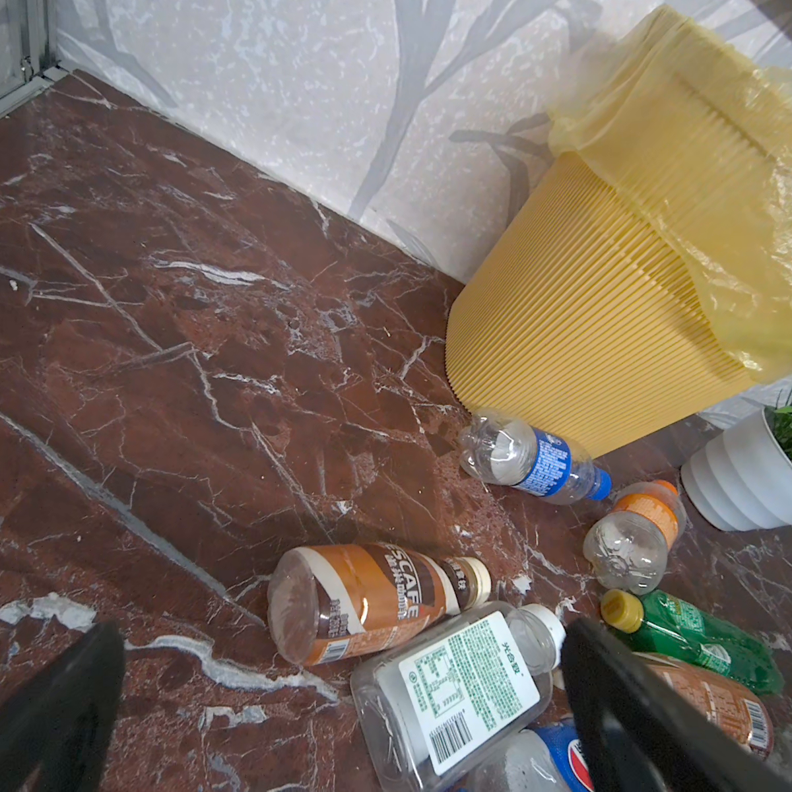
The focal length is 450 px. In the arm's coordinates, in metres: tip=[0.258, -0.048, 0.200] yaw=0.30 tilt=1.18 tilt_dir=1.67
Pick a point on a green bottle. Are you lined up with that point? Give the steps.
Green bottle: pixel (656, 622)
Spot straight below the gripper: (170, 724)
Offset right in the picture ≈ 0.382 m
Offset up in the picture ≈ 0.074 m
Picture right, in the arm's axes = (cos(yaw), sin(yaw)) = (cos(0.30), sin(0.30)) = (0.955, 0.296)
Picture up, in the arm's axes = (-sin(yaw), cos(yaw)) = (-0.296, 0.955)
Move = offset right × picture right + offset up × picture up = 0.382 × (0.955, 0.296) + 0.074 × (-0.296, 0.955) = (0.343, 0.184) m
New position = tip + move = (0.258, -0.048) + (0.343, 0.184) = (0.601, 0.136) m
Distance to move = √(0.343² + 0.184²) = 0.389 m
Lined up (within 0.02 m)? 0.389 ≥ 0.02, so no
